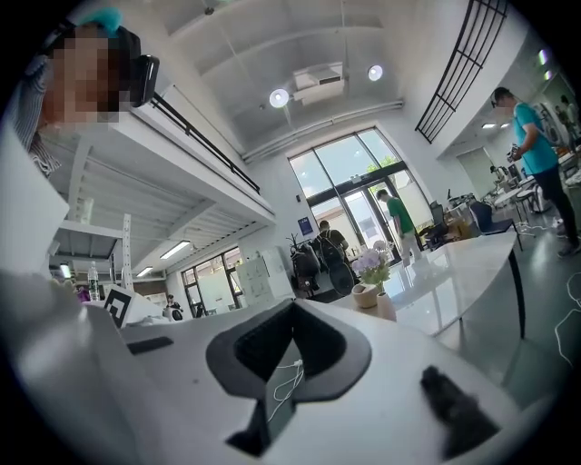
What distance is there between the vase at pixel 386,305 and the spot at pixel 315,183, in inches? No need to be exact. approximately 176 inches
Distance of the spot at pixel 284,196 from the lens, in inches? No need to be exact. approximately 167 inches
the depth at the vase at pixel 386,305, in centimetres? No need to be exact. approximately 41 centimetres
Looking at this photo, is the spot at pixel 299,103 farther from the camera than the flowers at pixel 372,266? yes
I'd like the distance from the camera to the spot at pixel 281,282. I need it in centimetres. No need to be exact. approximately 328 centimetres
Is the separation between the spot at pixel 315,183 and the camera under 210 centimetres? no
